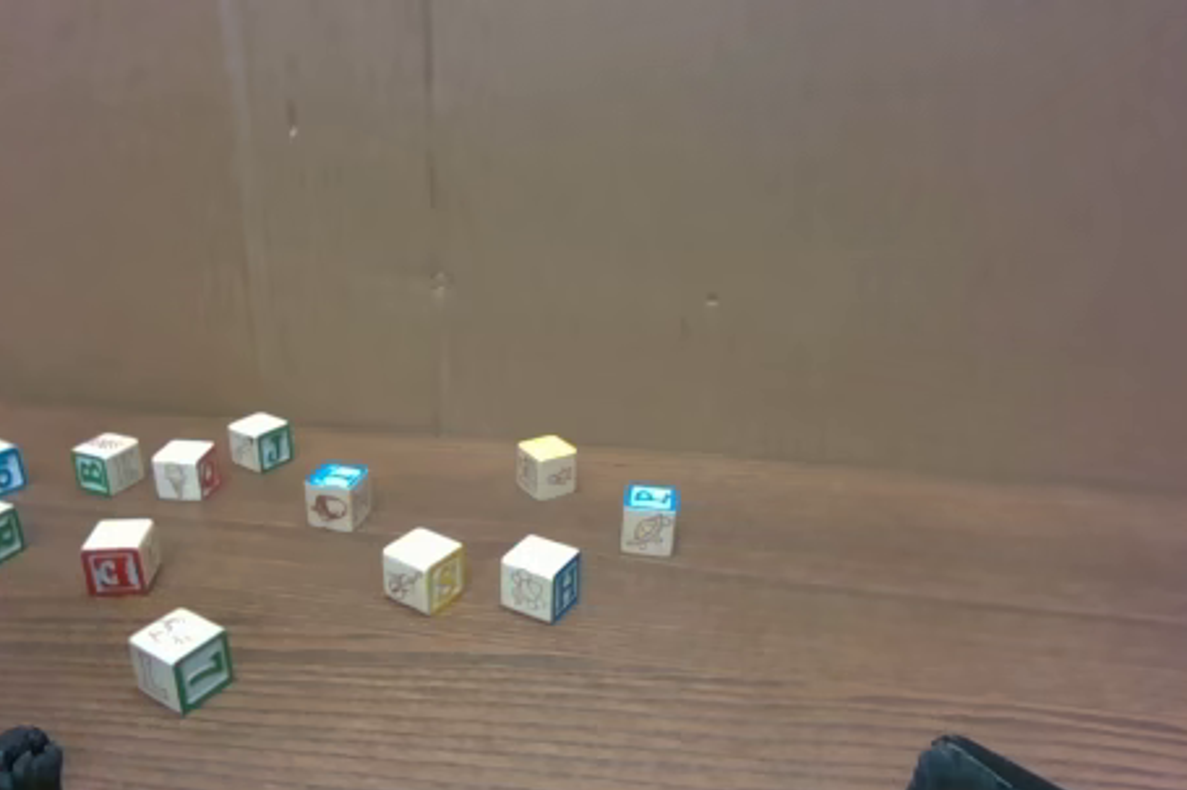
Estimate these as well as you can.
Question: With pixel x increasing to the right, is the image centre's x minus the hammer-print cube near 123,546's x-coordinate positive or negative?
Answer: positive

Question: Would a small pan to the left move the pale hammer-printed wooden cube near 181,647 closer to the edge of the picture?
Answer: no

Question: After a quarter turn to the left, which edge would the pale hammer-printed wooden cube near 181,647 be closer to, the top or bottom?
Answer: bottom

